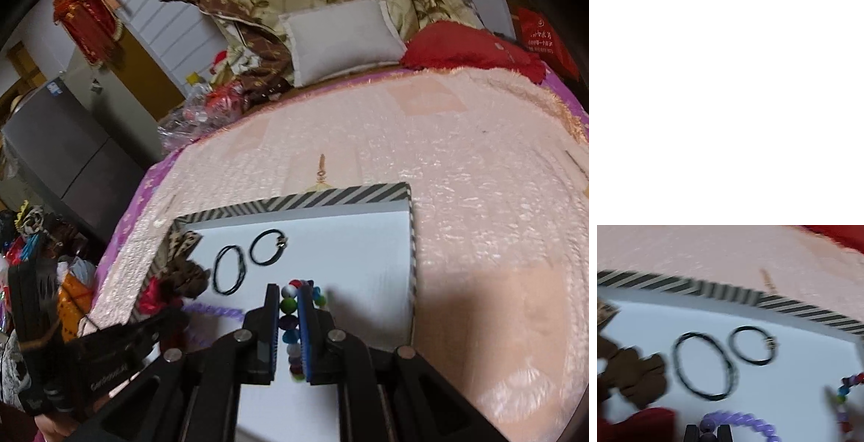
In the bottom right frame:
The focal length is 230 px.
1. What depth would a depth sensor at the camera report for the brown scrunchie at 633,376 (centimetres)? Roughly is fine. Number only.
14
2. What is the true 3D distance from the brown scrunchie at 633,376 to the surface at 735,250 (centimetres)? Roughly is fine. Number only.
27
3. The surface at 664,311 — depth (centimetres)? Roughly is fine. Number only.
22
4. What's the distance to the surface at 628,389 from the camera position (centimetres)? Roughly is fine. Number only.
14
